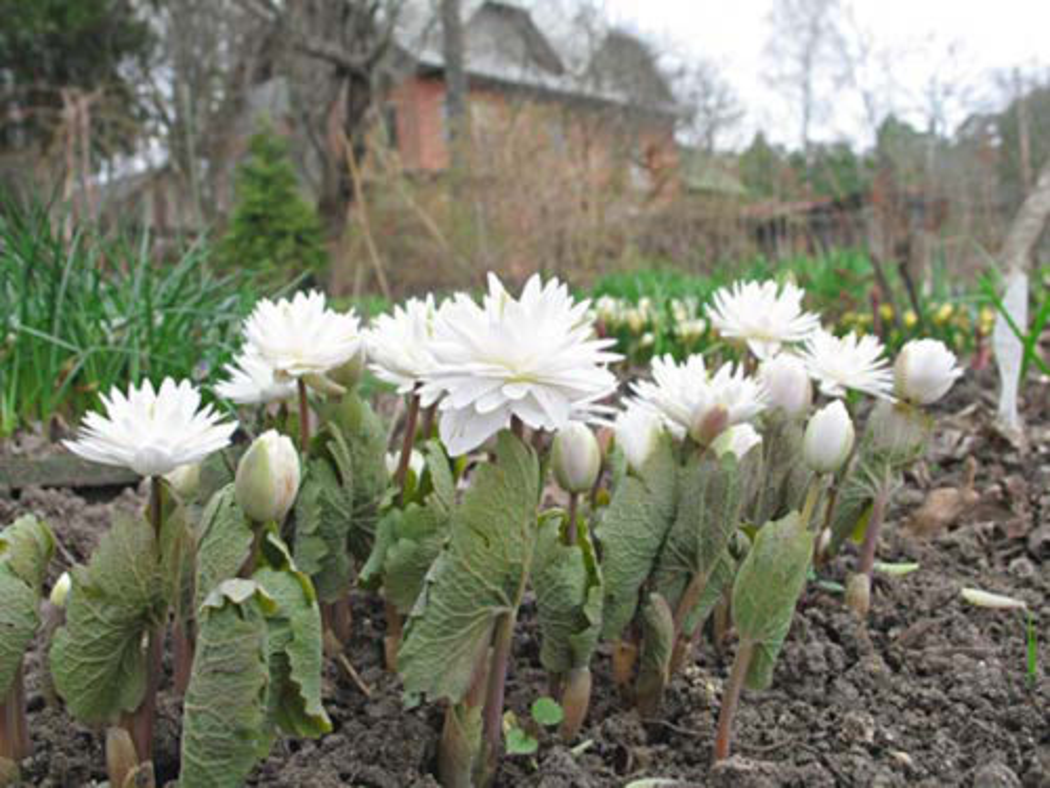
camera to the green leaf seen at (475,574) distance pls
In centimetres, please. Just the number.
39.2
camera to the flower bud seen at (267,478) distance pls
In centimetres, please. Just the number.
38.6
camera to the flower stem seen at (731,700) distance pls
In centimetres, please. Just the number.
42.5
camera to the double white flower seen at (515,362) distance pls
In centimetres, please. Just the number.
38.1
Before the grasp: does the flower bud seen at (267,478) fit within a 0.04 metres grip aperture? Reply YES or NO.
YES.
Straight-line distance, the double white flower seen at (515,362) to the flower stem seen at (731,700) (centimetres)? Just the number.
12.5
